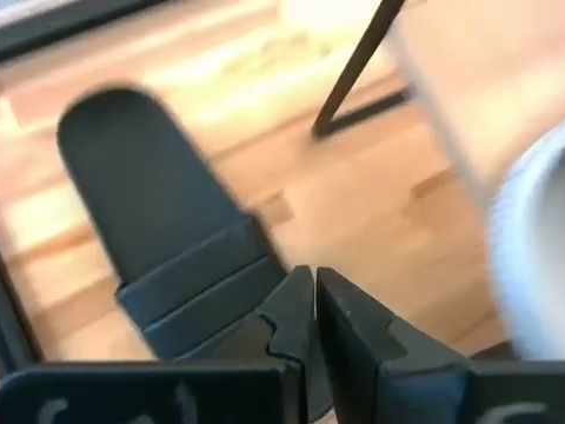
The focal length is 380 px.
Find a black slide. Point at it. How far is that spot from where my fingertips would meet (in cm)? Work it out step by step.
Where the fingertips would meet: at (315, 282), depth ≈ 11.0 cm
Black slide: at (199, 270), depth ≈ 27.1 cm
Ahead = object depth − fingertip depth = 27.1 − 11.0 = 16.1 cm
Right of the fingertips ≈ -6.7 cm
Down from the fingertips ≈ 2.0 cm
Distance = √(ahead² + right² + down²) = √(16.1² + (-6.7)² + 2.0²) = 17.6 cm
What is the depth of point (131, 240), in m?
0.277
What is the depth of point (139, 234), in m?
0.279
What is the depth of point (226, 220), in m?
0.288
